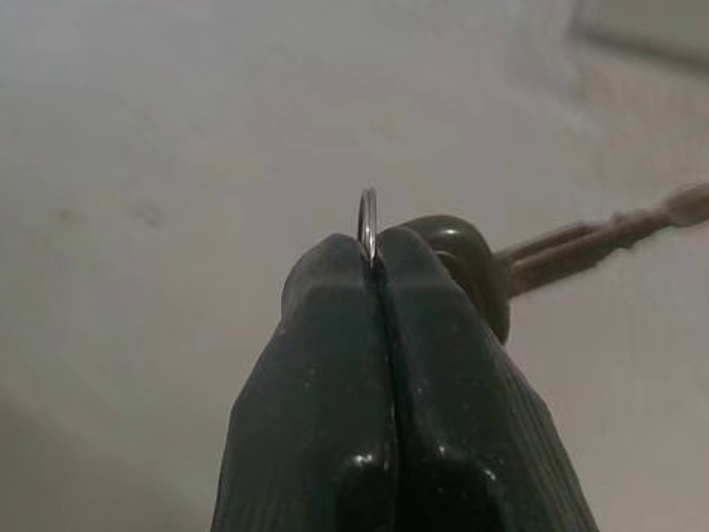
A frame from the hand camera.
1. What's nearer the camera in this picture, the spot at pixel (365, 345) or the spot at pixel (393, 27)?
The spot at pixel (365, 345).
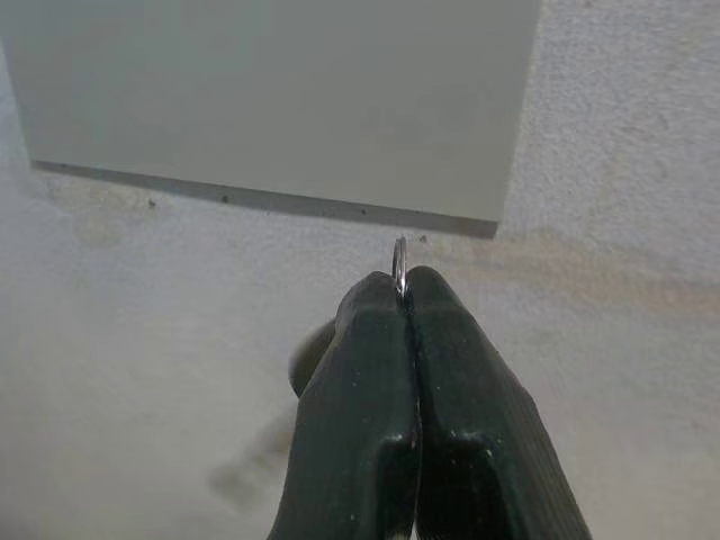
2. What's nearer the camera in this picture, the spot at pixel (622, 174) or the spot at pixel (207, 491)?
The spot at pixel (622, 174).
